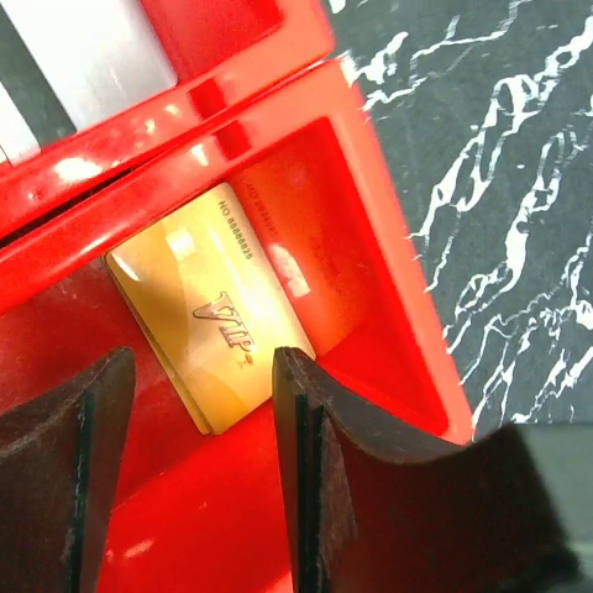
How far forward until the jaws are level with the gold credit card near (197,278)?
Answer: It's 0.039 meters.
